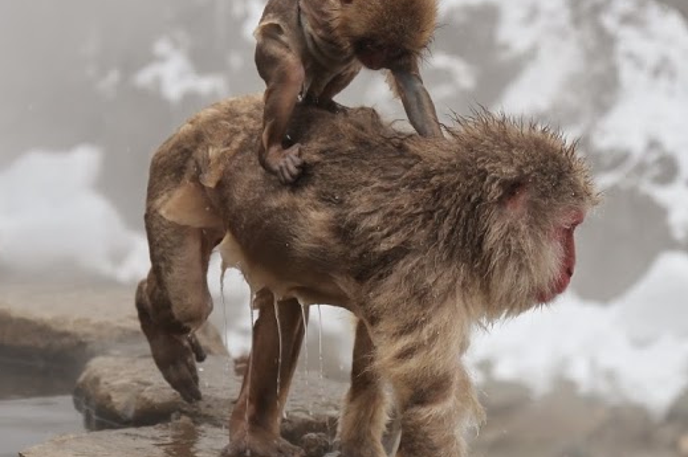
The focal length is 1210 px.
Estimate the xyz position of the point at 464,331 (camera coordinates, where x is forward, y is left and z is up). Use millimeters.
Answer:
(2242, -223, -191)

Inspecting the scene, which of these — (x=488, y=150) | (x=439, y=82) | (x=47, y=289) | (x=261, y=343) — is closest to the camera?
(x=488, y=150)

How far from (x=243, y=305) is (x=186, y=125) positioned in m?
5.81

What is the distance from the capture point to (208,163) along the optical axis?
2.66m

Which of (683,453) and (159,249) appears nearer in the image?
(159,249)

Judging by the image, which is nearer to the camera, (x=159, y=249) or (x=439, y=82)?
(x=159, y=249)

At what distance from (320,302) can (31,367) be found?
7.94 feet

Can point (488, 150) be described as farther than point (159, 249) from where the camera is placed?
No

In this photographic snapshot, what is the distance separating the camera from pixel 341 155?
241 cm

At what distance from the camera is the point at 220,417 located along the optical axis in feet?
10.8

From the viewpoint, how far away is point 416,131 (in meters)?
2.39

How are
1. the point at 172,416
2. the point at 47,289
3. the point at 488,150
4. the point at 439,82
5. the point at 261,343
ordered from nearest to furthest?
the point at 488,150
the point at 261,343
the point at 172,416
the point at 47,289
the point at 439,82

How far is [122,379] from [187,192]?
3.65ft

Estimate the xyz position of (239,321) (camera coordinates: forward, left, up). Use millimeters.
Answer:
(9009, 775, -684)

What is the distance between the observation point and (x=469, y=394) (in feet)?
7.31

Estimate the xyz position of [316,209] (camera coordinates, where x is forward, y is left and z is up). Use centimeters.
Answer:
(237, 5, 4)

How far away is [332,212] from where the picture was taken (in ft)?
7.72

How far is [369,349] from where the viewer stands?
2576 mm

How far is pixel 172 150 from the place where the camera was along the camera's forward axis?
9.13 feet

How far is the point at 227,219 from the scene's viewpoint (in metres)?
2.59

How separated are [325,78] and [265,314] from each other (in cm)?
60

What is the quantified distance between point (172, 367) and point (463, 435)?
1.12 meters

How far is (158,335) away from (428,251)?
3.42ft
